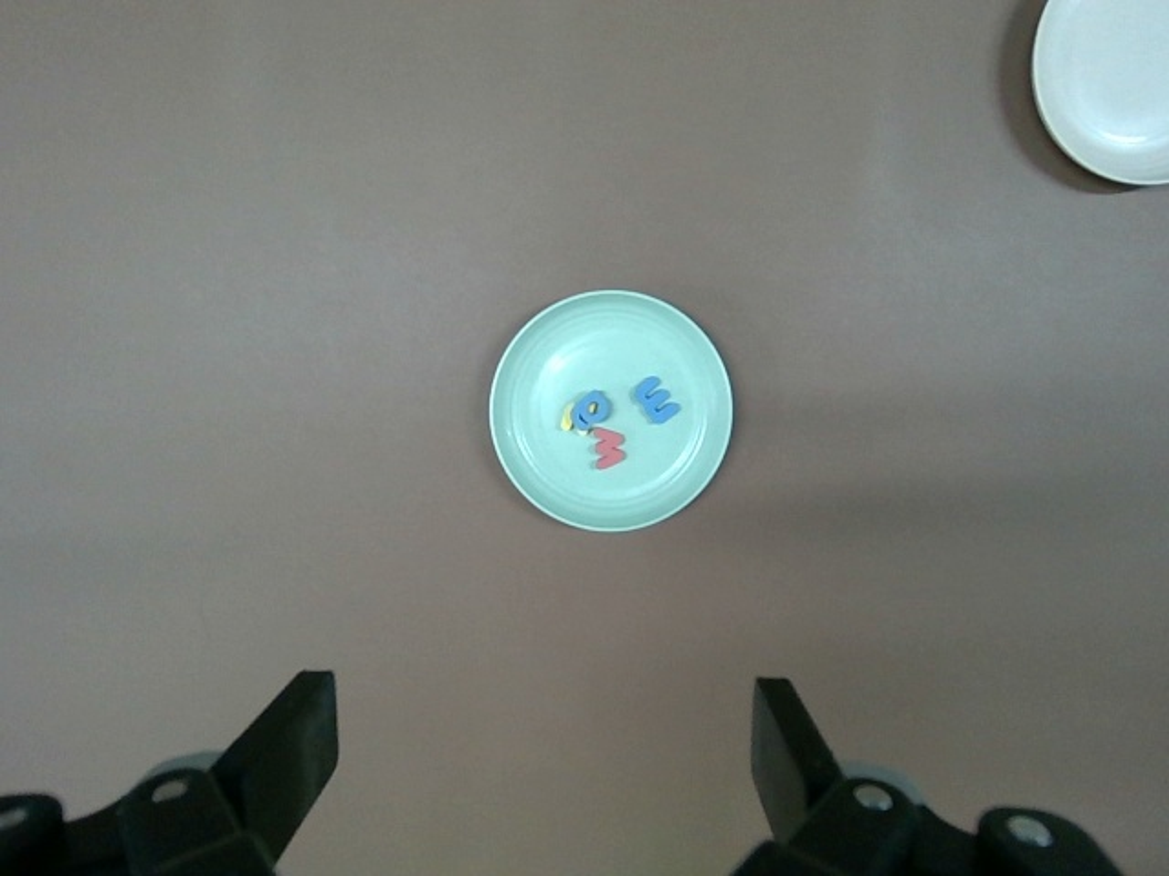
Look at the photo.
the green plate at (638, 486) width, estimated - 20cm
estimated 3D distance, the green plate at (638, 486) to the empty cream plate at (1104, 83) - 49cm
